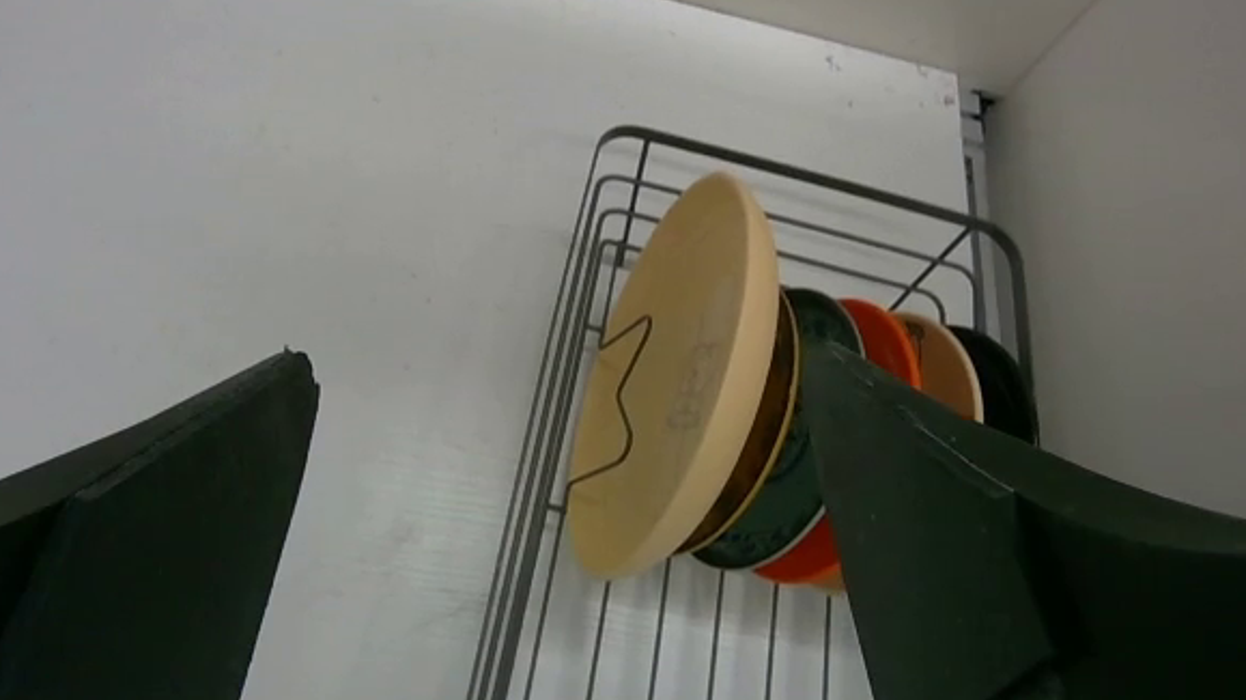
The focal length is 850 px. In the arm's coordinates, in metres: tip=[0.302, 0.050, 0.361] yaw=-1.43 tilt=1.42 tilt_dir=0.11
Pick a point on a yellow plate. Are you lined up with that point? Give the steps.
Yellow plate: at (700, 296)
Going straight down, the gripper lands at: (465, 631)
Offset right in the picture ≈ 0.096 m
Offset up in the picture ≈ 0.131 m
Picture right, in the arm's axes = (cos(yaw), sin(yaw)) = (cos(-1.43), sin(-1.43)) = (0.140, -0.990)
Picture up, in the arm's axes = (-sin(yaw), cos(yaw)) = (0.990, 0.140)
Move = offset right × picture right + offset up × picture up = 0.096 × (0.140, -0.990) + 0.131 × (0.990, 0.140) = (0.143, -0.077) m
New position = tip + move = (0.302, 0.050) + (0.143, -0.077) = (0.445, -0.027) m
Distance to move = √(0.143² + (-0.077)²) = 0.162 m
Lined up (within 0.02 m)? 0.162 ≥ 0.02, so no
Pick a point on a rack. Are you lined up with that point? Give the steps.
Rack: at (685, 662)
Going straight down, the gripper lands at: (465, 631)
Offset right in the picture ≈ 0.116 m
Offset up in the picture ≈ -0.014 m
Picture right, in the arm's axes = (cos(yaw), sin(yaw)) = (cos(-1.43), sin(-1.43)) = (0.140, -0.990)
Picture up, in the arm's axes = (-sin(yaw), cos(yaw)) = (0.990, 0.140)
Move = offset right × picture right + offset up × picture up = 0.116 × (0.140, -0.990) + (-0.014) × (0.990, 0.140) = (0.002, -0.117) m
New position = tip + move = (0.302, 0.050) + (0.002, -0.117) = (0.304, -0.067) m
Distance to move = √(0.002² + (-0.117)²) = 0.117 m
Lined up (within 0.02 m)? 0.117 ≥ 0.02, so no
